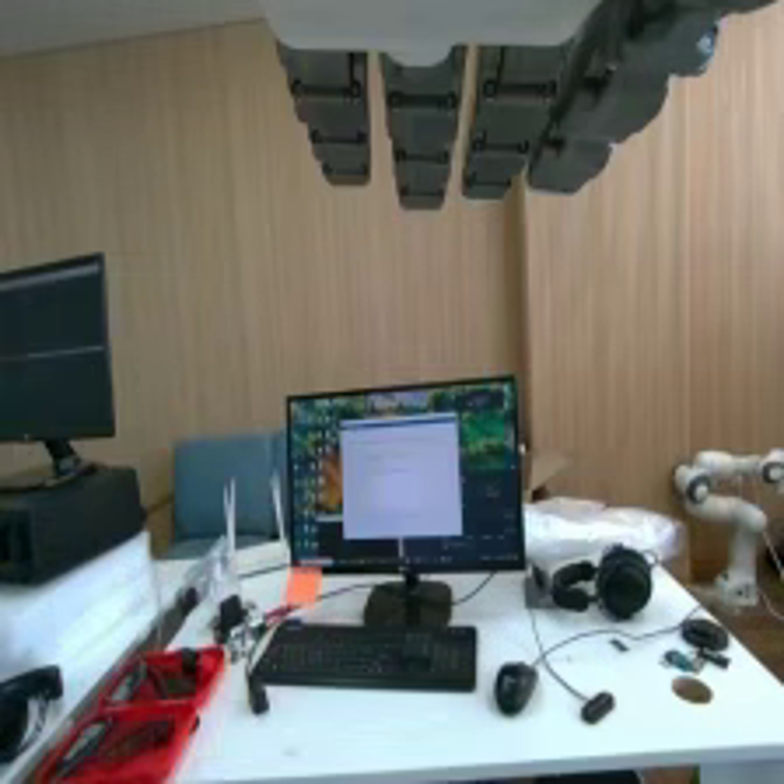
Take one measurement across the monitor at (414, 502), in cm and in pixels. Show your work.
Real size: about 52.7 cm
Edges: (293, 508), (520, 497)
Size in the image = sqrt((520 - 293)^2 + (508 - 497)^2) = 227 px
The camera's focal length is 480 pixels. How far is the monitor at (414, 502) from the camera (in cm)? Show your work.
Depth = focal length * real size / size in the image = 480 * 52.7 / 227 = 111.4 cm
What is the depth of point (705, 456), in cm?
241.0
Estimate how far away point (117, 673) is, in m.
0.976
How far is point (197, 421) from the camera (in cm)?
286.5
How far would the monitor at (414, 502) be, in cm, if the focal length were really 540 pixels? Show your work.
Depth = focal length * real size / size in the image = 540 * 52.7 / 227 = 125.4 cm
